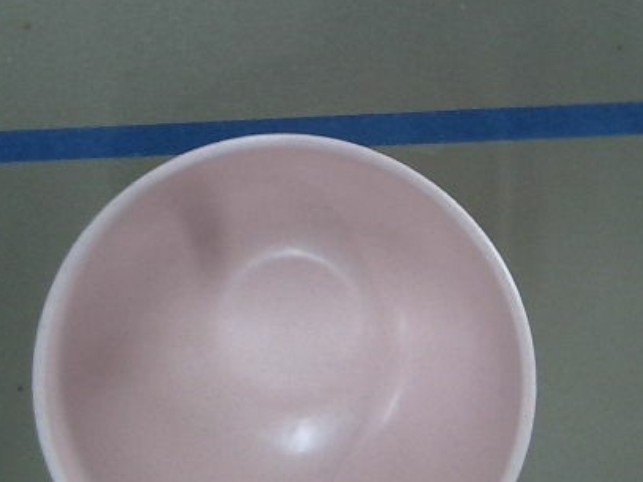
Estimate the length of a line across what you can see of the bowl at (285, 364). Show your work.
Real size ≈ 12.2 cm
Opposite edges: (35, 348), (531, 348)
Size in pixels = 531 - 35 = 496 px
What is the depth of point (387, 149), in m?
0.23
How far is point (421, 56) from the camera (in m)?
0.22
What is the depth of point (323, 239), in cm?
21.2
